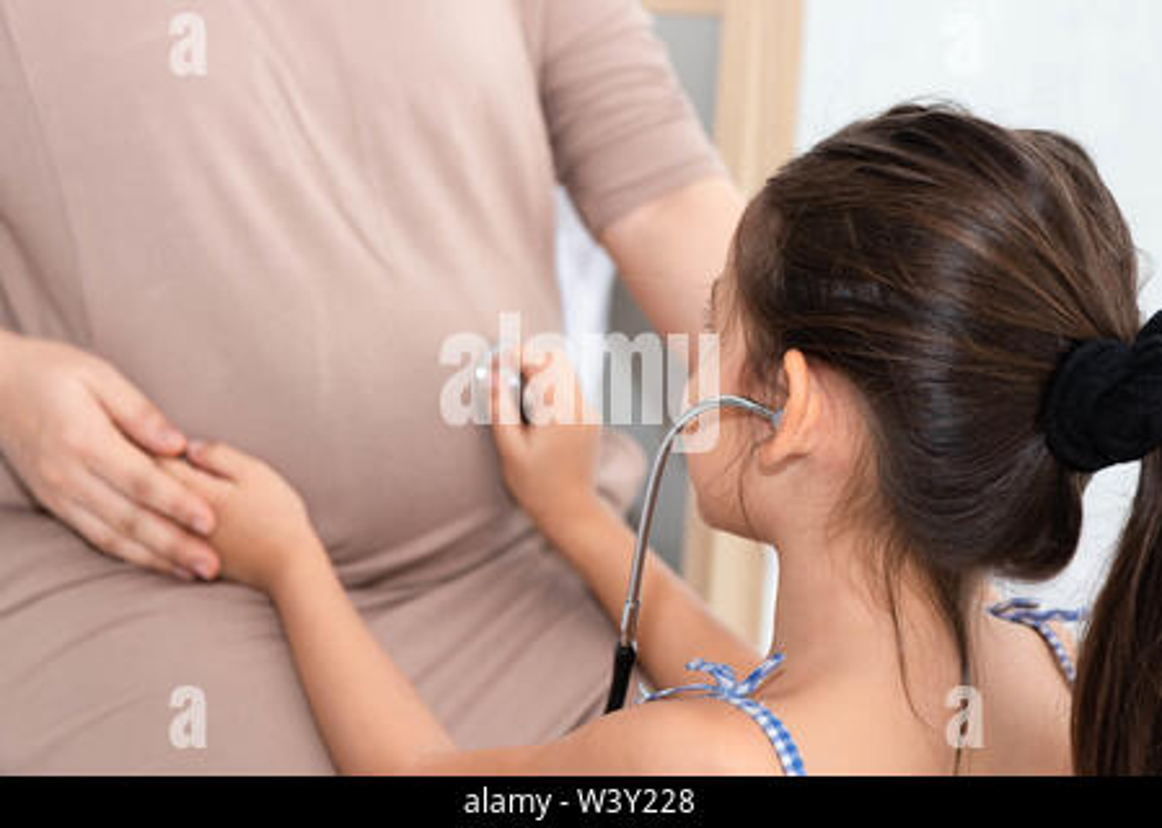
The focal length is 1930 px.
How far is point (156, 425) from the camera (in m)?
0.95
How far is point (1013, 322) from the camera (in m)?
0.76
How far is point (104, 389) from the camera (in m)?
0.95
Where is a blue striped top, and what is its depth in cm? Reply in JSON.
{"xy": [777, 728], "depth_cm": 77.3}
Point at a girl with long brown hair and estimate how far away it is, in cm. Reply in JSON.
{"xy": [852, 487], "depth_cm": 81.3}
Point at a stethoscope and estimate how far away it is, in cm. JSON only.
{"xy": [648, 511], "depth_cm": 85.0}
